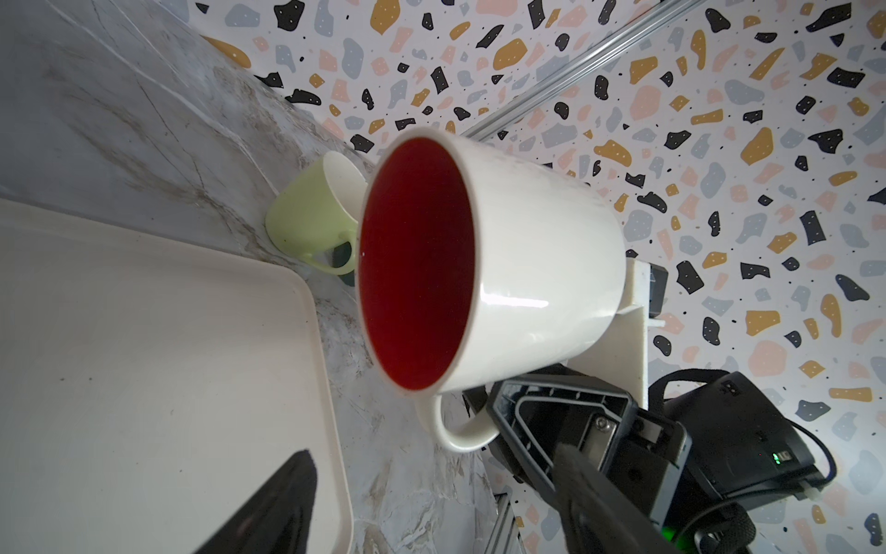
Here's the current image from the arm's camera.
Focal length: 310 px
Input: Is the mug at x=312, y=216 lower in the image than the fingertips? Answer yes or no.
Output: no
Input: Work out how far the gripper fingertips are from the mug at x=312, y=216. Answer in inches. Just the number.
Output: 10.8
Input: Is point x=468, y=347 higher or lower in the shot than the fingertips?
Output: higher
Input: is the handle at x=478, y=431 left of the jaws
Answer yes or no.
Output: no
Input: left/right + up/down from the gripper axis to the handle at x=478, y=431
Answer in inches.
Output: right 0.7, down 1.0
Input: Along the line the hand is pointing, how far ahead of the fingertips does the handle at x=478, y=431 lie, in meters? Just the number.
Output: 0.033
